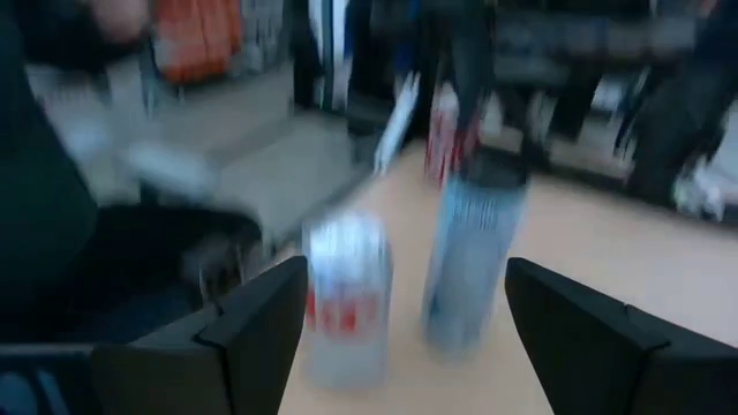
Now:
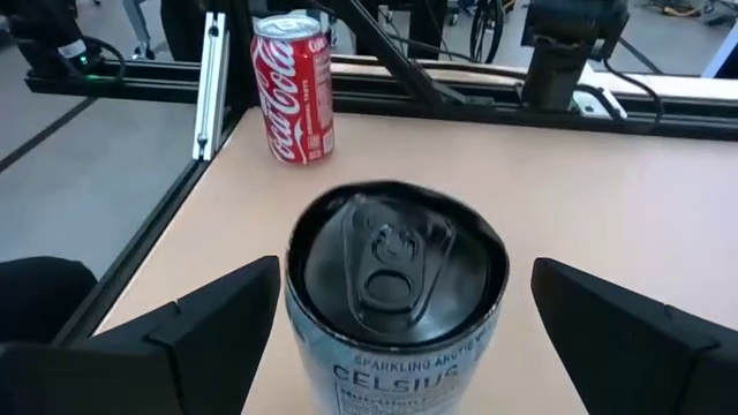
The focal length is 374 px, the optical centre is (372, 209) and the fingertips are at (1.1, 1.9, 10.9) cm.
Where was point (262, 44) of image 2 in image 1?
[440, 107]
